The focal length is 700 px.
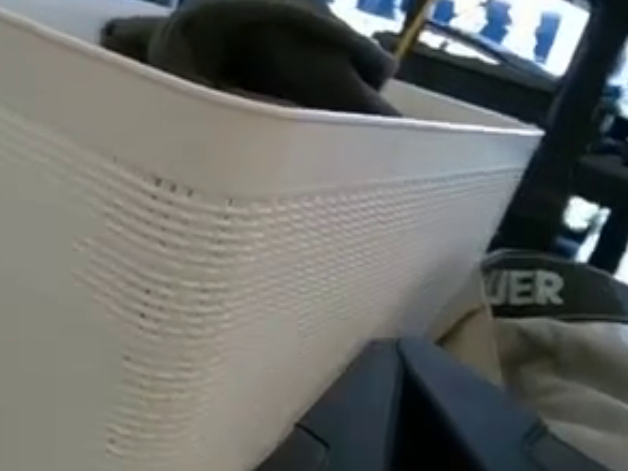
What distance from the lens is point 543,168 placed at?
2.300 ft

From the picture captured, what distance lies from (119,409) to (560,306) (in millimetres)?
260

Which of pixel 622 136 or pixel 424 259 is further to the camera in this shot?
pixel 622 136

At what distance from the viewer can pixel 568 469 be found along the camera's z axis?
0.209 ft

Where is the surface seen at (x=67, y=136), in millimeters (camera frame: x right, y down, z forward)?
(-68, -27, 191)

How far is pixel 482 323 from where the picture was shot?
36.5 centimetres

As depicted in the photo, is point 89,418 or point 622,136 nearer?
point 89,418

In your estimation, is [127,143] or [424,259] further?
[424,259]

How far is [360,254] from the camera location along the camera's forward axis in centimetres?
26.7

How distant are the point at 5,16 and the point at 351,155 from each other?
107 mm

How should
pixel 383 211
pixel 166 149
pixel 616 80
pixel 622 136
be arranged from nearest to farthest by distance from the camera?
pixel 166 149 < pixel 383 211 < pixel 616 80 < pixel 622 136

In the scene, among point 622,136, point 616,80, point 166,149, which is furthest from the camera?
point 622,136

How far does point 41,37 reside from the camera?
0.19 metres

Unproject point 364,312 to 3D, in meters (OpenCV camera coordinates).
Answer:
(0.022, 0.034, 0.309)

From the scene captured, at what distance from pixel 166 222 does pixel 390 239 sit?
0.13 m

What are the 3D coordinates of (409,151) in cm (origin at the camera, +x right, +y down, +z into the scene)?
(3.5, -3.1, 25.5)

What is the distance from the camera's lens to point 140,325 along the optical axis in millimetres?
194

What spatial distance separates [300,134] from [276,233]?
3.2 cm

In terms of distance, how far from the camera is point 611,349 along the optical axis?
0.33 meters

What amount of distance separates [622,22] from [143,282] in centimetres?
61.1

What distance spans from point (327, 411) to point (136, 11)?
1.421 ft

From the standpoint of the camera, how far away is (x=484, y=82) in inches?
45.46

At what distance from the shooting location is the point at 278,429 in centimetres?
28.7
